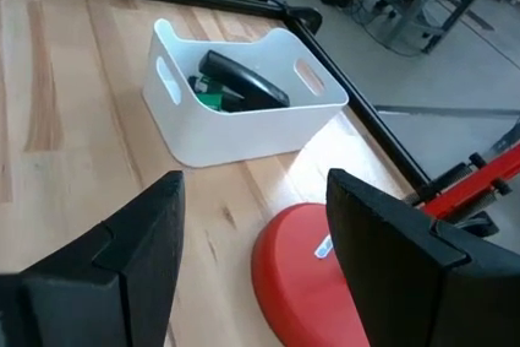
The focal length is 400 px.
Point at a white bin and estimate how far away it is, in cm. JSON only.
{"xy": [211, 137], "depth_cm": 35.8}
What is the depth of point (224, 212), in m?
0.364
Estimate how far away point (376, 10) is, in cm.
351.0
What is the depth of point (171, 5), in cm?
60.5
